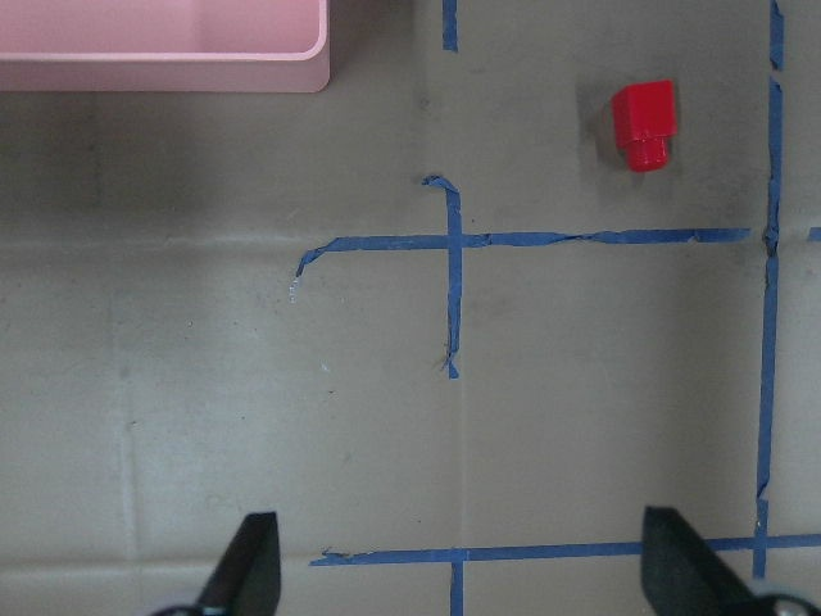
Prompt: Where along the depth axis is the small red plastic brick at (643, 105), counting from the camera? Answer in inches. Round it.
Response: Around 16 inches.

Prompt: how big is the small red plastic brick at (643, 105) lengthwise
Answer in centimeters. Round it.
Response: Around 6 centimeters.

